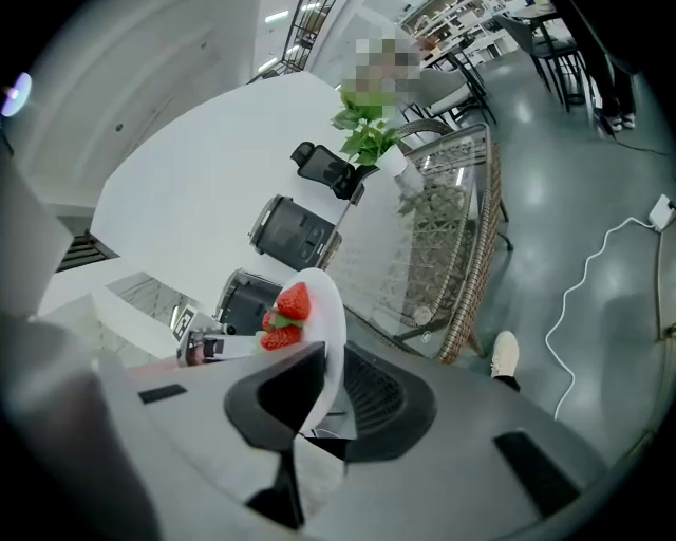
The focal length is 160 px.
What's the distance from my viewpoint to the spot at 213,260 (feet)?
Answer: 5.5 ft
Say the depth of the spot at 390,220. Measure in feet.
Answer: 1.5 ft
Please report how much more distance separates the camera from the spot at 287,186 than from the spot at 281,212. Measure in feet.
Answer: 1.4 ft
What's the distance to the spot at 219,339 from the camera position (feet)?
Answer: 0.6 ft
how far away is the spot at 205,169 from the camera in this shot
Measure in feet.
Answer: 4.6 ft
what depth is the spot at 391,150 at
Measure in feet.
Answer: 1.4 ft
